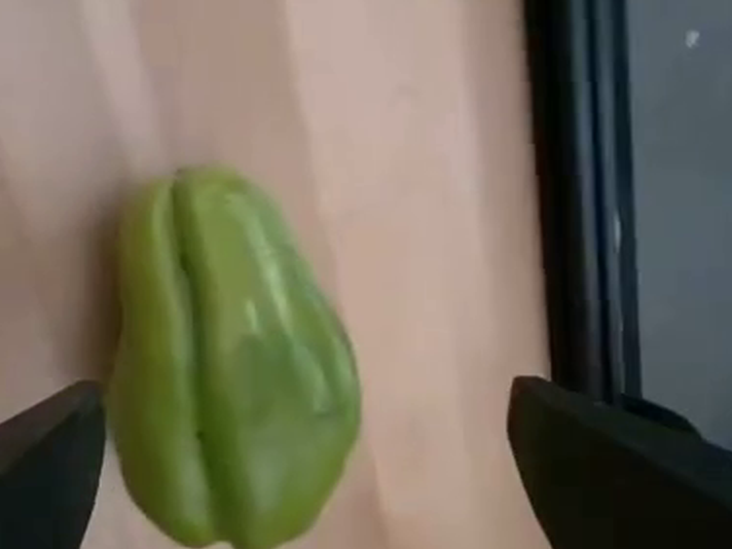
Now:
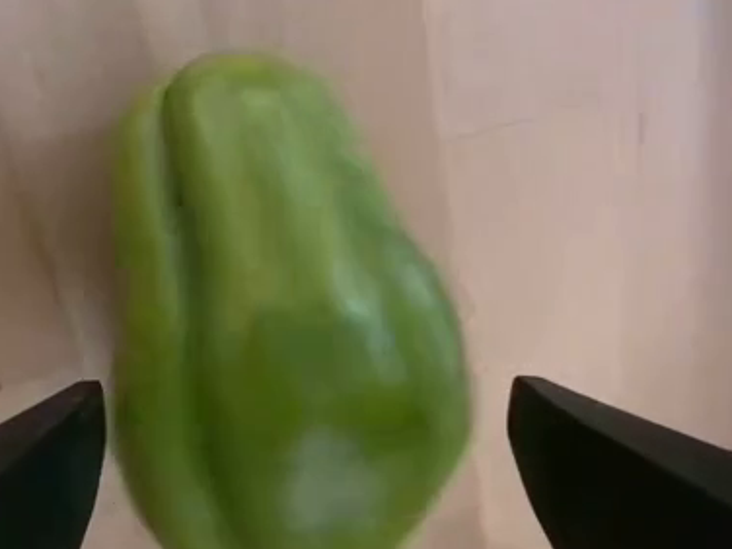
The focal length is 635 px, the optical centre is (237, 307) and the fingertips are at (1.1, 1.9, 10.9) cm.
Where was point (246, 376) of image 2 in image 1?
[234, 381]
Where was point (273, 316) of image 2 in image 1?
[249, 338]
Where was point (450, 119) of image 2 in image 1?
[329, 204]
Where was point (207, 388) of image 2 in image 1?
[205, 390]
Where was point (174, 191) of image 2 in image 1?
[182, 261]
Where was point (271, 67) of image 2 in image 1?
[237, 177]
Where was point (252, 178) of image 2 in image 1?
[236, 251]
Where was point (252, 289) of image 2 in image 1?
[236, 323]
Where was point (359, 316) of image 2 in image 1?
[300, 339]
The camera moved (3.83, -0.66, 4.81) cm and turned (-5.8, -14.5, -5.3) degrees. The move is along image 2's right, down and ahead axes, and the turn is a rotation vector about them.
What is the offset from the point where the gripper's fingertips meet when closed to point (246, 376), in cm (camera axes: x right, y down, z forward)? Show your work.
Match in image 1: (234, 381)
Lens distortion: small
Corrected for the turn = (234, 381) rotated by (5.8, 14.5, 5.3) degrees = (393, 324)
Shift in x = 393 − 246 = 147 px
Pixels from centre = 393 − 237 = 156 px
Depth = (focal length × move right − pixels from centre × move ahead) / shift = (635 × 3.83 − 156 × 4.81) / 147 = (2432.05 − 750.36) / 147 = 1681.69 / 147 = 11.4 cm
Right of the camera = (x − centre x) × depth / focal length = (246 − 237) × 11.4 / 635 = 0.2 cm
Down from the camera = (y − centre y) × depth / focal length = (376 − 307) × 11.4 / 635 = 1.2 cm
Offset = (right, down, depth) − fingertips = (0.2, 1.2, 11.4) − (1.1, 1.9, 10.9) = (-0.9, -0.7, 0.5) cm
Would the fingertips close on that exact spot? maybe
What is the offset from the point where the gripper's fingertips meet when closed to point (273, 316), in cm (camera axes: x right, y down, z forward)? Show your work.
Match in image 1: (249, 338)
Lens distortion: small
Corrected for the turn = (249, 338) rotated by (5.8, 14.5, 5.3) degrees = (414, 282)
Shift in x = 414 − 273 = 141 px
Pixels from centre = 414 − 237 = 177 px
Depth = (focal length × move right − pixels from centre × move ahead) / shift = (635 × 3.83 − 177 × 4.81) / 141 = (2432.05 − 851.37) / 141 = 1580.68 / 141 = 11.2 cm
Right of the camera = (x − centre x) × depth / focal length = (273 − 237) × 11.2 / 635 = 0.6 cm
Down from the camera = (y − centre y) × depth / focal length = (316 − 307) × 11.2 / 635 = 0.2 cm
Offset = (right, down, depth) − fingertips = (0.6, 0.2, 11.2) − (1.1, 1.9, 10.9) = (-0.5, -1.7, 0.3) cm
Would the fingertips close on that exact spot? maybe
